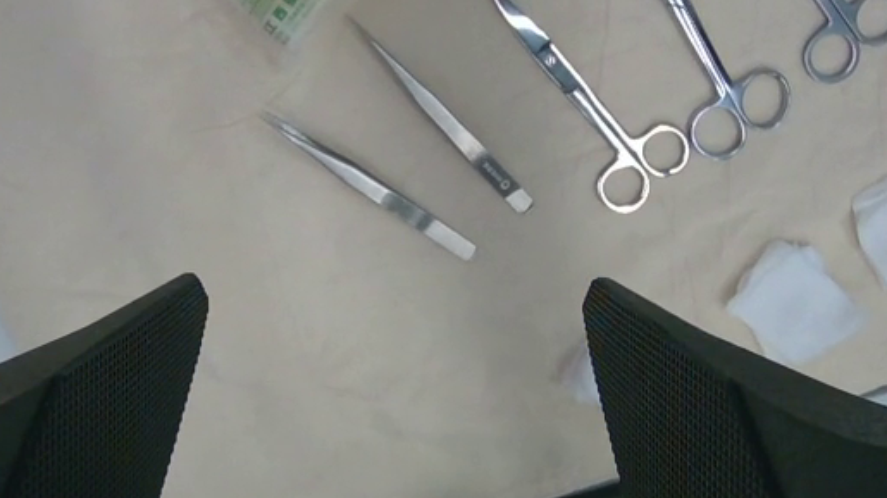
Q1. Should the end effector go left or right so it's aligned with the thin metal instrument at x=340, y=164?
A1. For the thin metal instrument at x=340, y=164, it's left.

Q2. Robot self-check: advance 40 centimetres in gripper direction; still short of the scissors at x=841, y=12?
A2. no

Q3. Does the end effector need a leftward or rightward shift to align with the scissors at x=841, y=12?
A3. Going by the photo, right.

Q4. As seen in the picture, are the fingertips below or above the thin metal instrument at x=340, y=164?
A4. In the picture, the fingertips are below the thin metal instrument at x=340, y=164.

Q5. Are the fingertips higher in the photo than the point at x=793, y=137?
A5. No.

